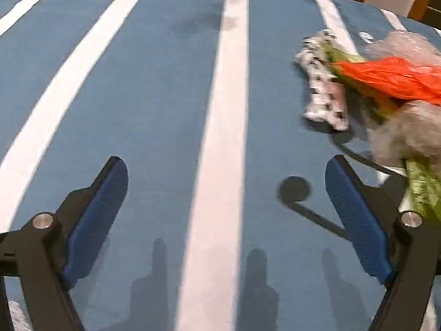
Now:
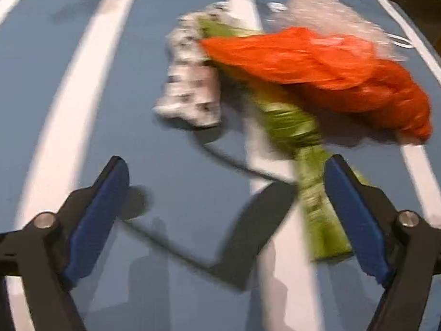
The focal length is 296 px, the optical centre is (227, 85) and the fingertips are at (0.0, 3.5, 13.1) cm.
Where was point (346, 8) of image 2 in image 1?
[425, 41]
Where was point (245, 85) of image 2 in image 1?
[372, 100]
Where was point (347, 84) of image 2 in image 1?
out of view
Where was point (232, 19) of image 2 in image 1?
[338, 45]
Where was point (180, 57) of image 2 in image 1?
[313, 73]
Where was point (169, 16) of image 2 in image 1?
[284, 37]
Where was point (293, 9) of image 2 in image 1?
[391, 41]
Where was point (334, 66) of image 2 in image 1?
[432, 88]
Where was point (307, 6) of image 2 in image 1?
[400, 40]
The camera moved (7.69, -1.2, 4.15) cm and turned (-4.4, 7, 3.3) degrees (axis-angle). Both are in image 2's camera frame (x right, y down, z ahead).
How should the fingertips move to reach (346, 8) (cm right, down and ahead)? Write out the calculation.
Match in image 1: (425, 41)
Lens distortion: too large to triangulate
Depth ≈ 27.4 cm
Right of the camera ≈ 12.0 cm
Down from the camera ≈ -7.7 cm
Offset = (right, down, depth) − fingertips = (12.0, -7.7, 27.4) − (0.0, 3.5, 13.1) = (12.0, -11.2, 14.3) cm
Is that point where the fingertips would close? no
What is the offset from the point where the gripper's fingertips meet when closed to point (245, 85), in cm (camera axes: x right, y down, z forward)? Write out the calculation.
Match in image 1: (372, 100)
Lens distortion: too large to triangulate
Depth ≈ 19.2 cm
Right of the camera = (x − centre x) × depth ÷ focal length = (245 − 227) × 19.2 ÷ 296 = 1.2 cm
Down from the camera = (y − centre y) × depth ÷ focal length = (85 − 85) × 19.2 ÷ 296 = 0.0 cm
Offset = (right, down, depth) − fingertips = (1.2, 0.0, 19.2) − (0.0, 3.5, 13.1) = (1.2, -3.5, 6.1) cm
Is that point where the fingertips would close? no
